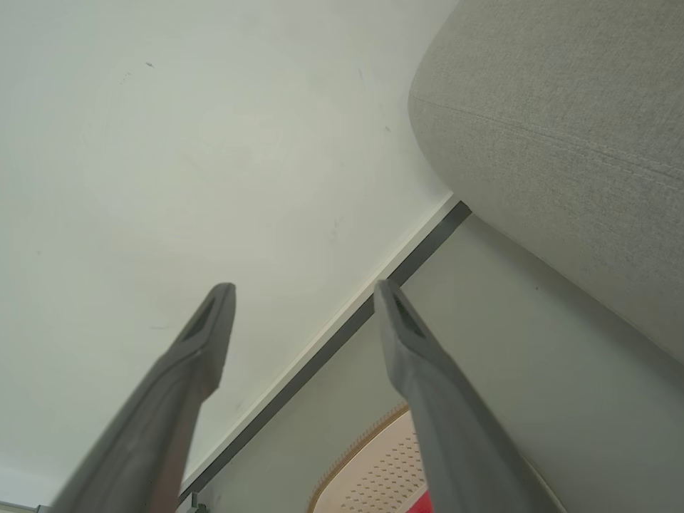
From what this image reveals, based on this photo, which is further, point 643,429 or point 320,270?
point 320,270

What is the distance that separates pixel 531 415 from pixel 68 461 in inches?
38.38

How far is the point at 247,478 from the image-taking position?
80.5 cm

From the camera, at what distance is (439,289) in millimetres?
664

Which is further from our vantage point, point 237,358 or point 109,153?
point 237,358

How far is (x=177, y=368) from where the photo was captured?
75 mm

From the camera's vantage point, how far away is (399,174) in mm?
618

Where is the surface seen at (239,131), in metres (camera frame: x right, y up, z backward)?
(-0.157, 0.190, -0.515)

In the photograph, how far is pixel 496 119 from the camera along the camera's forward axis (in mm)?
288

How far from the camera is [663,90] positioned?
17.8 cm

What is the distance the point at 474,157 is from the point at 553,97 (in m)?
0.095

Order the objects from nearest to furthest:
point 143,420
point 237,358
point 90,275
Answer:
point 143,420
point 90,275
point 237,358

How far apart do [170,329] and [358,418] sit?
39.6 cm

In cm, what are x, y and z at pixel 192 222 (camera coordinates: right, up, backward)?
(-25.1, 5.6, -56.3)

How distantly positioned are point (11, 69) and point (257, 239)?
16.09 inches

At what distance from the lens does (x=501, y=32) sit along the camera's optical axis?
0.296 m

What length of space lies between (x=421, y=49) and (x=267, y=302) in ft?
1.662

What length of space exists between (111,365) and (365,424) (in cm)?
51.2

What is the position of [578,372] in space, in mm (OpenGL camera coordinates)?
(286, -140, -435)

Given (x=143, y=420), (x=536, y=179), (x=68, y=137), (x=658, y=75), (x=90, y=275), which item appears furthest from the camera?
(x=90, y=275)

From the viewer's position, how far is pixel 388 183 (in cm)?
62.1

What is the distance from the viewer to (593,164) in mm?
214

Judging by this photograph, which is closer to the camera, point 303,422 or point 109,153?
point 109,153
